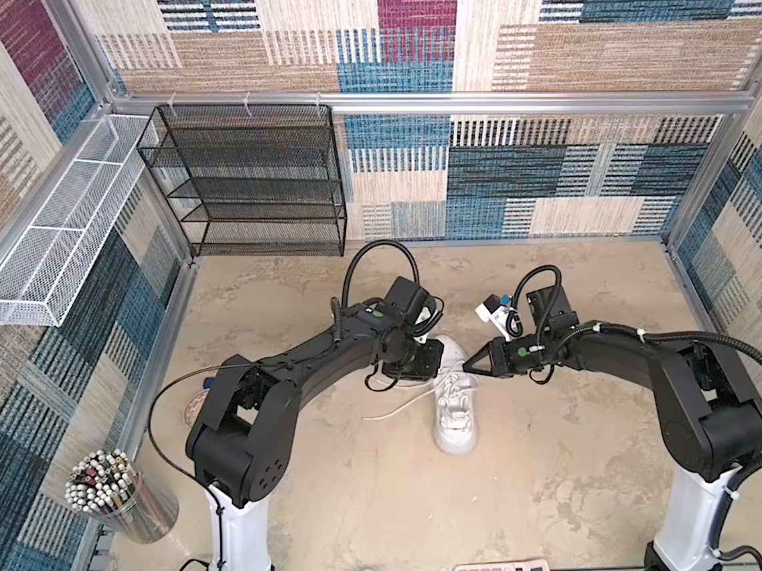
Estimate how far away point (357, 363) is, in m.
0.655
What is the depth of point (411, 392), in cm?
98.1
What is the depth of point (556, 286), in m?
0.822
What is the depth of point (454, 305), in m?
1.118
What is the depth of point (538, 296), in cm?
83.9
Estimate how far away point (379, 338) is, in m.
0.675
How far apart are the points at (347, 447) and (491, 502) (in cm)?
26.9
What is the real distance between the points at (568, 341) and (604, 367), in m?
0.065
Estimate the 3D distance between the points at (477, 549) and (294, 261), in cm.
73.2
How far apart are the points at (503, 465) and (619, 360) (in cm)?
33.6
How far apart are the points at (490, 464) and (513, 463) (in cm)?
4.2
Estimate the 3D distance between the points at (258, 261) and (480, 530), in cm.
75.9
